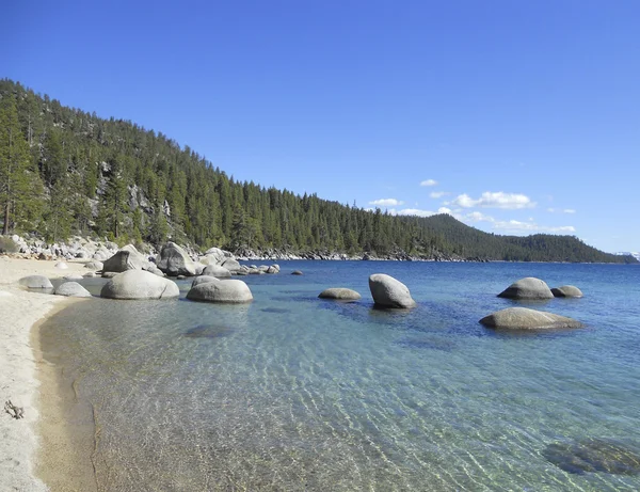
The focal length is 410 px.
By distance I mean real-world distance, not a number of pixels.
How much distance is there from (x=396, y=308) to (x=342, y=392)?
14604 mm

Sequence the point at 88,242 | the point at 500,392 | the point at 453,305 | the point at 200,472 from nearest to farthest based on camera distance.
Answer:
the point at 200,472, the point at 500,392, the point at 453,305, the point at 88,242

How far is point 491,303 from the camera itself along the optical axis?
93.0 feet

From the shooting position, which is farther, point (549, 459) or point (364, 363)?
point (364, 363)

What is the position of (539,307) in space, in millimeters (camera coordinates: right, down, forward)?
(14062, 3969, 26234)

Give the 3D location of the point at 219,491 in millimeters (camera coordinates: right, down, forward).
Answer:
(-1307, 3180, 5301)

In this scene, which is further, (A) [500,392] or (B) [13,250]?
(B) [13,250]

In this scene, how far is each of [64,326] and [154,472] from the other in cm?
1238

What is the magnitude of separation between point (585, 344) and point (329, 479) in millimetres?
13573

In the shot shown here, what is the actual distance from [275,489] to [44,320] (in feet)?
48.9

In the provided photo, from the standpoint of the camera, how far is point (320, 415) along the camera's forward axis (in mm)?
7980

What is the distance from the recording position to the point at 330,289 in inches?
1136

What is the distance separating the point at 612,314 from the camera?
24281 millimetres

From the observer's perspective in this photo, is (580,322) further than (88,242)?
No

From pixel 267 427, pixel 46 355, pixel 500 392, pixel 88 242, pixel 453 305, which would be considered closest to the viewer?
pixel 267 427

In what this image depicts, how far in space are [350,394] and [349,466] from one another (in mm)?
3143

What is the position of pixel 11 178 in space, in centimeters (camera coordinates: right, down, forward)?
(-4337, -944, 5744)

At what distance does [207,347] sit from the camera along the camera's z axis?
13.1 m

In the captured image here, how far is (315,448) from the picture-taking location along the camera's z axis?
261 inches

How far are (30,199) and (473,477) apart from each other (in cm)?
7432

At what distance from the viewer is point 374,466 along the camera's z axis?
6.12m

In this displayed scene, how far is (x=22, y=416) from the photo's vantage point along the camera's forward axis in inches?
275

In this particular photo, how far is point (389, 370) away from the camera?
11117 millimetres
